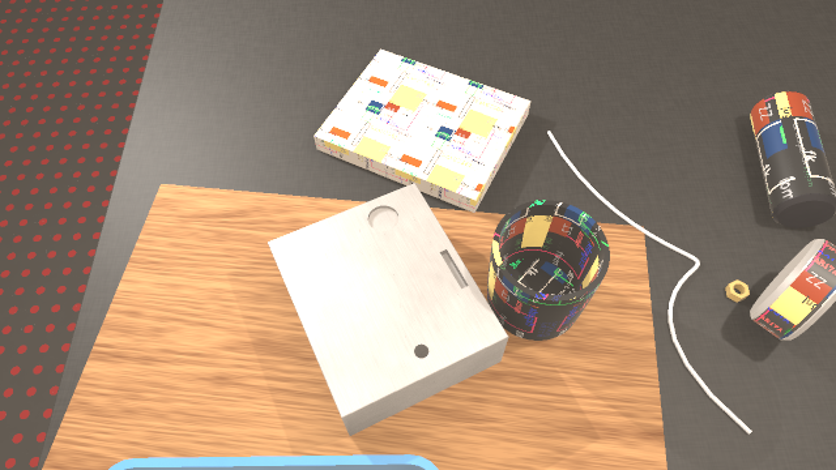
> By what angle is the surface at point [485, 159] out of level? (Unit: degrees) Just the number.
0
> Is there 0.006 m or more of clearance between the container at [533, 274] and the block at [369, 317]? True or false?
True
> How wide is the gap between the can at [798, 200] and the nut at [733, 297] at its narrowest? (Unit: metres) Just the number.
0.078
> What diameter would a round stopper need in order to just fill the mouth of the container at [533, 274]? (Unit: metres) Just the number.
0.081
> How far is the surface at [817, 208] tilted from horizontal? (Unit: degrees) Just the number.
90
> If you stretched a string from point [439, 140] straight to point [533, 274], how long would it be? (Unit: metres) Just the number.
0.166
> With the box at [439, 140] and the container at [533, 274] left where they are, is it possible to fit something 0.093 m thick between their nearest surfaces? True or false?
False
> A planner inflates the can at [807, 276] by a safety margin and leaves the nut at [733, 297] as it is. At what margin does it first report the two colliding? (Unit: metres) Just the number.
0.008
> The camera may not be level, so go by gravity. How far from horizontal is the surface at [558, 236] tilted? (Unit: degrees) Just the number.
88
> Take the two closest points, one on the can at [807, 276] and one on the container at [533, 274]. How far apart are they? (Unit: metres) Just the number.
0.130
